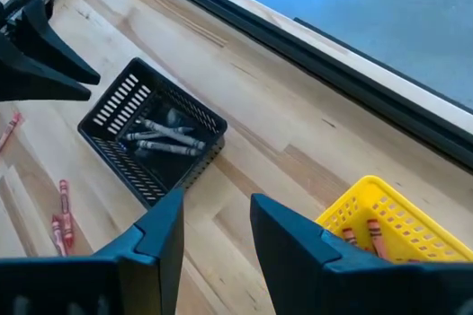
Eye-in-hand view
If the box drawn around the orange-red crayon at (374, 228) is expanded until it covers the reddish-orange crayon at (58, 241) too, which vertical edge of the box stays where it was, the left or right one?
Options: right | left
right

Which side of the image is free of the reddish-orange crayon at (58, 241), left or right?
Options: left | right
right

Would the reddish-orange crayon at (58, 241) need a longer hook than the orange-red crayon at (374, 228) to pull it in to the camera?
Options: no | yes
yes

